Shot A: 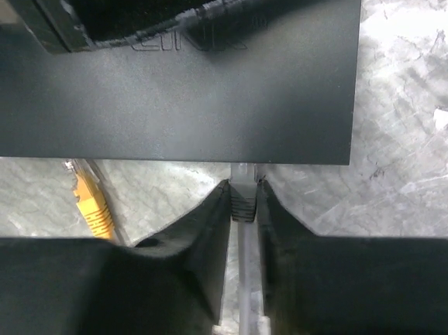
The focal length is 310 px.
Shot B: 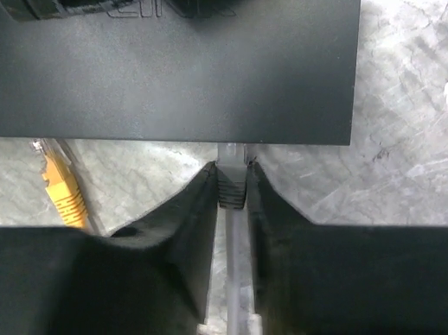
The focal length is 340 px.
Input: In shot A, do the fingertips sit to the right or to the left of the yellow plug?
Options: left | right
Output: right
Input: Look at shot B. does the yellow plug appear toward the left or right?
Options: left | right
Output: left
